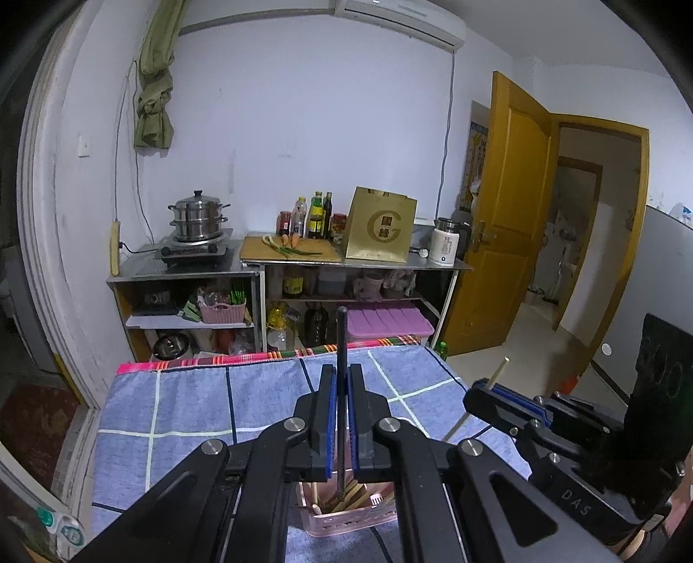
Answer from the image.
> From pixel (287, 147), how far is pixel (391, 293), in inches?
42.3 in
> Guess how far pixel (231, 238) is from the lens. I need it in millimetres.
1356 mm
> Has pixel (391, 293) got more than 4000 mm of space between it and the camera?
No
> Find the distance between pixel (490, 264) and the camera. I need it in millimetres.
1501 mm
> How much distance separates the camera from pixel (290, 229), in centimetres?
143.2 cm
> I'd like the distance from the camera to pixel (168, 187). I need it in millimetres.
1151 mm
